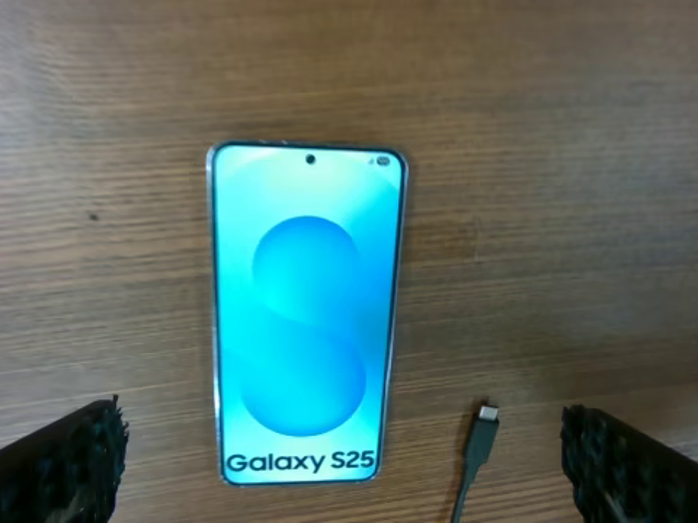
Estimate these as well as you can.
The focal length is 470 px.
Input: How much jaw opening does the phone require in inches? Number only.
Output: 3
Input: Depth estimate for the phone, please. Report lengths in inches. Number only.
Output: 7
